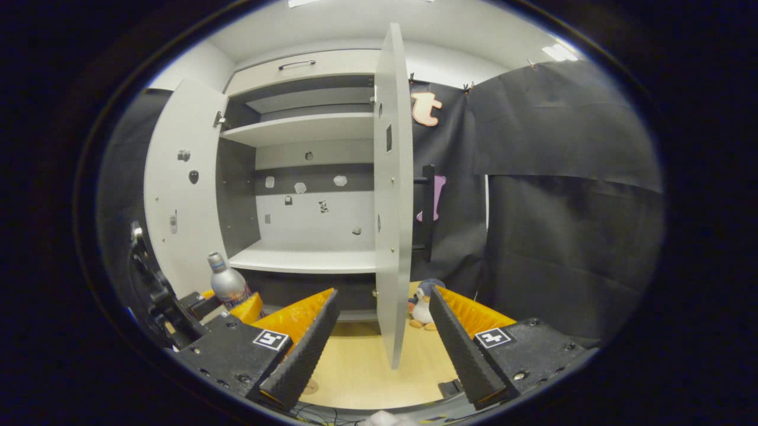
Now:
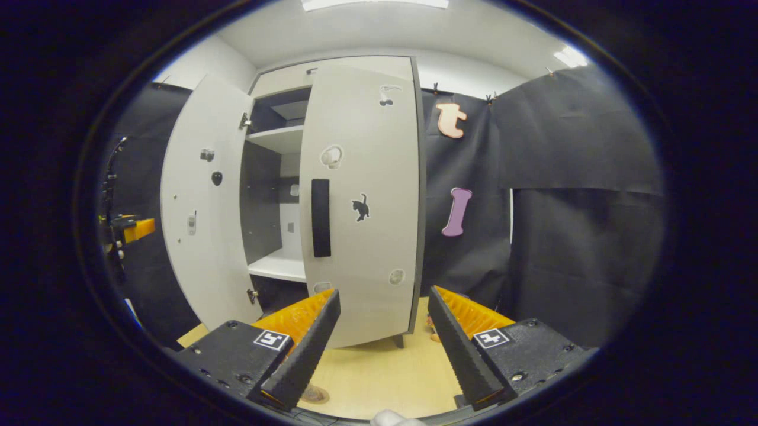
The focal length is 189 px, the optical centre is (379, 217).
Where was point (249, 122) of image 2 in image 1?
[222, 119]
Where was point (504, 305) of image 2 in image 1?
[483, 290]
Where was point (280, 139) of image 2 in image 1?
[255, 134]
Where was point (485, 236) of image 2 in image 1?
[461, 221]
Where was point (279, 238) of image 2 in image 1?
[257, 230]
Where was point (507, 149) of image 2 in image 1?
[483, 136]
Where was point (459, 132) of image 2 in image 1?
[434, 120]
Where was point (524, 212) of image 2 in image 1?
[500, 198]
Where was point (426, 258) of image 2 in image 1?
hidden
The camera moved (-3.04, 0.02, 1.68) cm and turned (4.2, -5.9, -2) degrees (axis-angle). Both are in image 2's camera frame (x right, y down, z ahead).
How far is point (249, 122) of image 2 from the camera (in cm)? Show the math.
Same point in image 1: (222, 119)
Lens distortion: too large to triangulate
Depth ≈ 38.7 cm
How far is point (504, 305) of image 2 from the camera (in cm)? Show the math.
Same point in image 1: (483, 290)
Lens distortion: too large to triangulate
Depth ≈ 85.5 cm
